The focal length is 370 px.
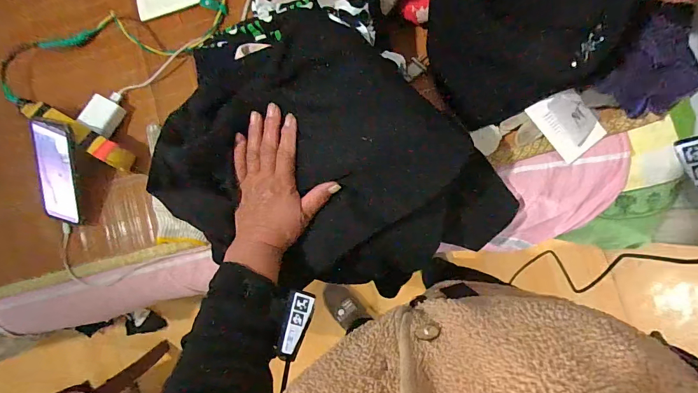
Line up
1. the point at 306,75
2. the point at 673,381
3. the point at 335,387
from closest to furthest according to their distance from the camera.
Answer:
1. the point at 673,381
2. the point at 335,387
3. the point at 306,75

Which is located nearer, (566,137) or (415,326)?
(415,326)

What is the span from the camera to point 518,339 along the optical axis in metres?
0.219

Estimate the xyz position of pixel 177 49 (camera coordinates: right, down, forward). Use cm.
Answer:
(-28.2, -24.2, 58.9)

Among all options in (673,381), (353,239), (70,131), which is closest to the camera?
(673,381)

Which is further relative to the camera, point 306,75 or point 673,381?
point 306,75

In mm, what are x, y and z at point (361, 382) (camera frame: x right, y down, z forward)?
(8, 126, 252)

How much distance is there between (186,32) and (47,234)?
629mm

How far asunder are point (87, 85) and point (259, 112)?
0.539 metres

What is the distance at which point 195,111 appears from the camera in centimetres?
44.8

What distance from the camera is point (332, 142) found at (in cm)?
45.1

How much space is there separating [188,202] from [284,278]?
0.531ft

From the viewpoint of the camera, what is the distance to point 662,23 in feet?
1.457

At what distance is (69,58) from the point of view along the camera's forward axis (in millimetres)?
700

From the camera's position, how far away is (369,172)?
0.480 meters

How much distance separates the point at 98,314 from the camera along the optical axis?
3.054 feet

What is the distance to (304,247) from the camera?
0.448 meters

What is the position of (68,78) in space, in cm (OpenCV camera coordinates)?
(-55.0, -23.2, 69.6)

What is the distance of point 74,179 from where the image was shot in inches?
22.49

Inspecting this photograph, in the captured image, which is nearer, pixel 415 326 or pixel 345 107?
pixel 415 326

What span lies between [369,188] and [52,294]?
700 millimetres

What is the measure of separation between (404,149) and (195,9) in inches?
16.39

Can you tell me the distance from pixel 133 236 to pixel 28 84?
0.336m
